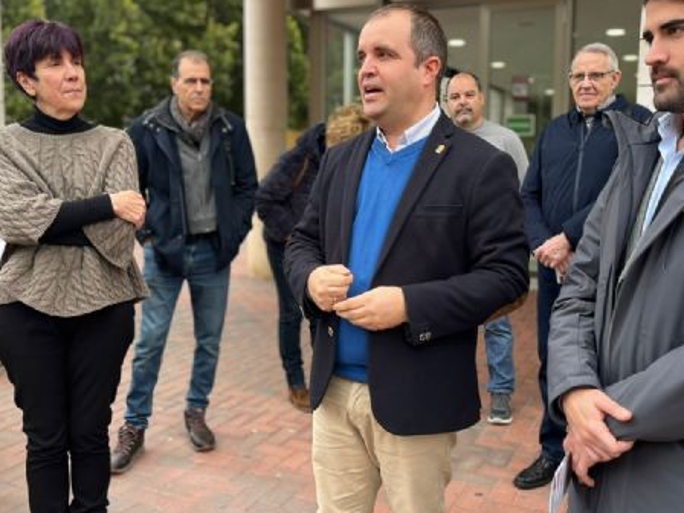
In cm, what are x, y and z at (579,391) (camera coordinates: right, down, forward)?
(55, 31, 170)

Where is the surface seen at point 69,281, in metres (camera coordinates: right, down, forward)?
(-1.05, 0.10, 2.87)

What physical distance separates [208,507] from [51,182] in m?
1.83

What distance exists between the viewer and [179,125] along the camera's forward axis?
168 inches

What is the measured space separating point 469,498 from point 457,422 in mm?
1813

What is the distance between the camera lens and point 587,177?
371cm

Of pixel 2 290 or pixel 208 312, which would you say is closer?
pixel 2 290

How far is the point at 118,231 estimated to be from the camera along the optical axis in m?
2.94

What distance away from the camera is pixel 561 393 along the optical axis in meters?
1.73

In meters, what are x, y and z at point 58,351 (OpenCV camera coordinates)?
(-1.10, 0.37, 2.90)

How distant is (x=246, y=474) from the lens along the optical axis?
413cm

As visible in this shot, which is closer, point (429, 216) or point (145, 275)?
point (429, 216)

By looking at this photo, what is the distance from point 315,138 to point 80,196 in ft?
6.86

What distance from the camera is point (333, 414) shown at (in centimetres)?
236

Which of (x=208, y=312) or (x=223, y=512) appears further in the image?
(x=208, y=312)

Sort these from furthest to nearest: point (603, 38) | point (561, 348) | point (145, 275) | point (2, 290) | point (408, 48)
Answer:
point (603, 38) → point (145, 275) → point (2, 290) → point (408, 48) → point (561, 348)

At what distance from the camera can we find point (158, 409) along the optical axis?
5.17 meters

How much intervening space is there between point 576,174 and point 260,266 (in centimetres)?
709

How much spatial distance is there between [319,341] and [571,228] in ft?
5.87

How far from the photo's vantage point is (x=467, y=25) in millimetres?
10841

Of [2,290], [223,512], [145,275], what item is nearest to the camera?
[2,290]

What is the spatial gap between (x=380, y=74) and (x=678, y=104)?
0.86m

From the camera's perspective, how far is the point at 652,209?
5.60 ft
